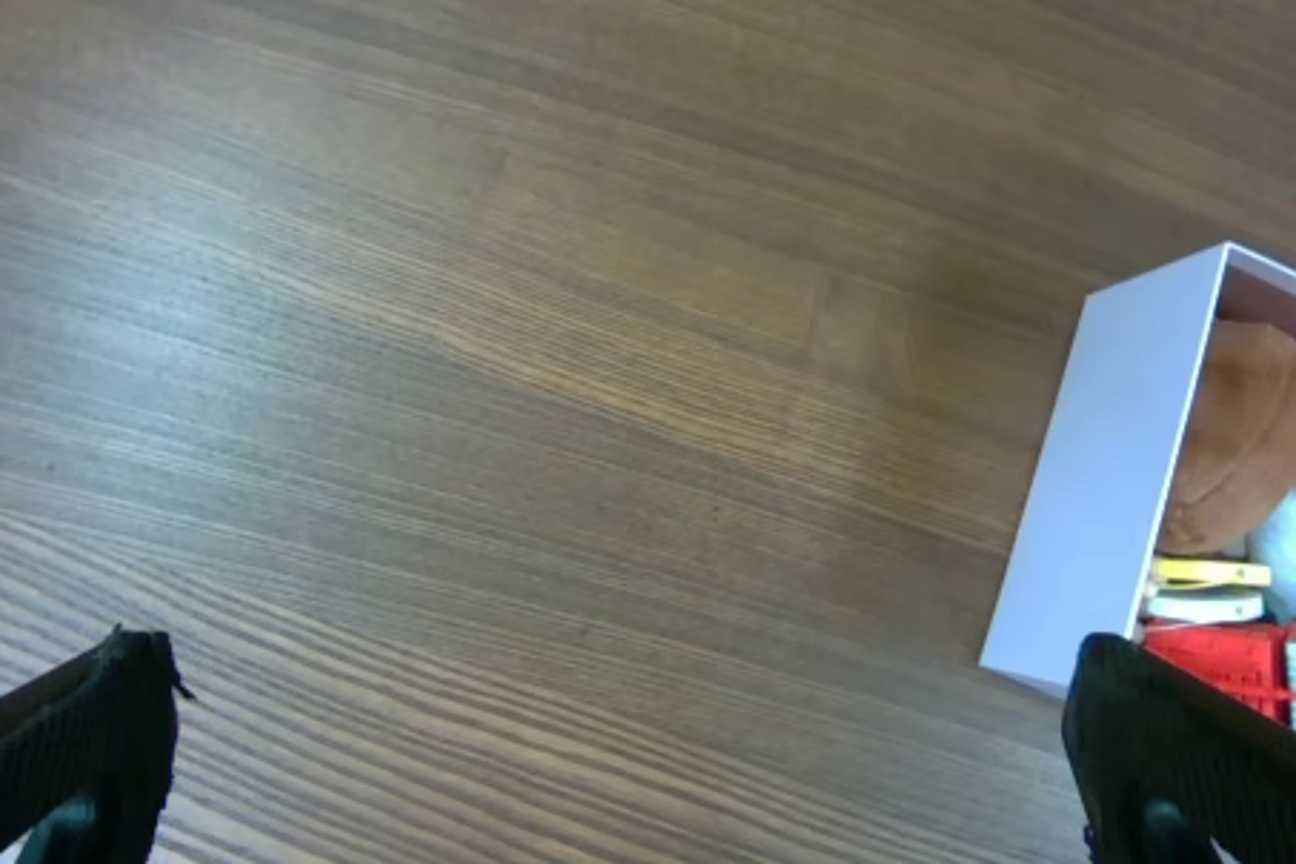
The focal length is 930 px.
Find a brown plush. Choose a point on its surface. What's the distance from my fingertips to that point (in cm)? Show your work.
Where the fingertips would meet: pixel (618, 680), depth ~ 9.5 cm
Brown plush: pixel (1251, 424), depth ~ 36.4 cm
Ahead = object depth - fingertip depth = 36.4 - 9.5 = 26.9 cm
Right of the fingertips ~ 24.7 cm
Down from the fingertips ~ -0.5 cm
Distance = sqrt(ahead**2 + right**2 + down**2) = sqrt(26.9**2 + 24.7**2 + (-0.5)**2) = 36.5 cm
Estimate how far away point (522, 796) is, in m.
0.38
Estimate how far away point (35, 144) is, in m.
0.40
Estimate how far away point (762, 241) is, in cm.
44.2
